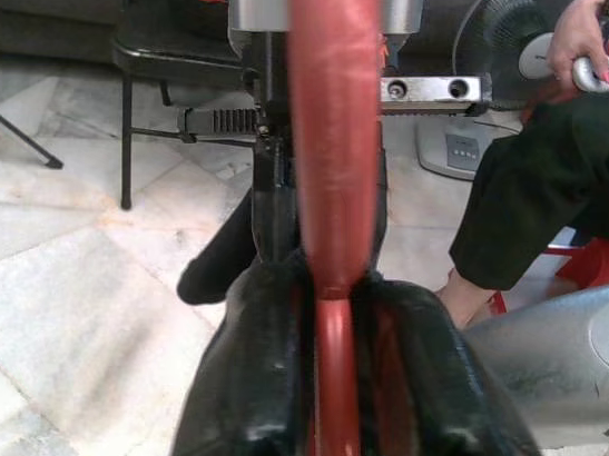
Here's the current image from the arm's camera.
(1) Please tell me the depth of the spot at pixel (206, 208) as seen from the camera.
Solution: I'd say 1125 millimetres.
(2) Please tell me the depth of the spot at pixel (7, 141) as seen from the camera.
Solution: I'd say 1158 millimetres.
(3) Please tell me the depth of the spot at pixel (308, 127) as seen from the camera.
Solution: I'd say 71 millimetres.
(4) Please tell me the depth of the spot at pixel (170, 261) as seen from the camera.
Solution: I'd say 1007 millimetres.
(5) Please tell me the depth of the spot at pixel (344, 414) as seen from the camera.
Solution: I'd say 85 millimetres.
(6) Please tell me the depth of the spot at pixel (489, 56) as seen from the camera.
Solution: I'd say 1160 millimetres.
